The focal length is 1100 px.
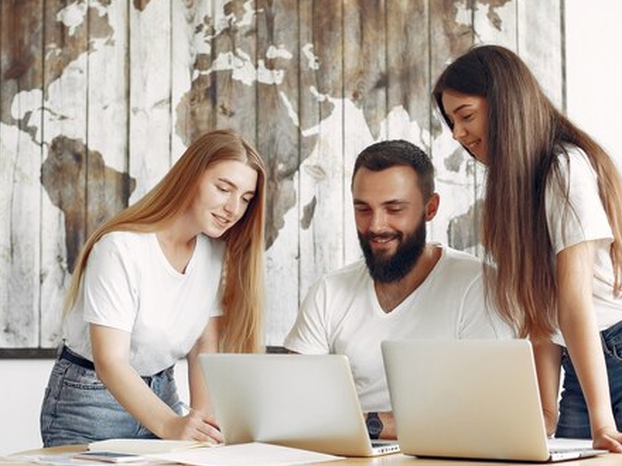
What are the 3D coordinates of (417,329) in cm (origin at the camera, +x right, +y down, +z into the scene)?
(24, 22, 250)

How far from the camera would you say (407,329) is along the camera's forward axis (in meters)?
2.51

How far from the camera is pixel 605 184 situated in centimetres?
208

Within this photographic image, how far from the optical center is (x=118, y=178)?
10.6 feet

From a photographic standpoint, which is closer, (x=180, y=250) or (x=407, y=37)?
(x=180, y=250)

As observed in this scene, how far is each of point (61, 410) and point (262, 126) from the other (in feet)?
3.72

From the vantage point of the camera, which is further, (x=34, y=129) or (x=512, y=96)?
(x=34, y=129)

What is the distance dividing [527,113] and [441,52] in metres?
1.15

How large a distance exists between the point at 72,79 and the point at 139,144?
0.29 metres

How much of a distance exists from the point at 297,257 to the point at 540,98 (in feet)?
3.91

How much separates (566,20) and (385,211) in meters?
1.05

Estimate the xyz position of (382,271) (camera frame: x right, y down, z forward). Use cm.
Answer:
(16, 9, 254)

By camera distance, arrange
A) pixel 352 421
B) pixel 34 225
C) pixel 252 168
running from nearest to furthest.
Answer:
pixel 352 421
pixel 252 168
pixel 34 225

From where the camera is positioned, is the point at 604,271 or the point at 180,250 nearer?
the point at 604,271

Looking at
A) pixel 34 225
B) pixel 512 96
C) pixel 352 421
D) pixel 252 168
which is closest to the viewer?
pixel 352 421

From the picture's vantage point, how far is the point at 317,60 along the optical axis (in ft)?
10.7

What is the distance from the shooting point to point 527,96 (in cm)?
216

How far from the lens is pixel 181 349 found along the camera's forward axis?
8.33 feet

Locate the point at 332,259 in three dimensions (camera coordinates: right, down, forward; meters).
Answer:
(0.06, 0.08, 3.21)

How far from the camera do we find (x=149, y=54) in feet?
10.8

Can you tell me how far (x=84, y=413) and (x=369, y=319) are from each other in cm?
68

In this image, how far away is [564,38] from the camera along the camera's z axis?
326 centimetres

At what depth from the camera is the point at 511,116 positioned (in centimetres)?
214
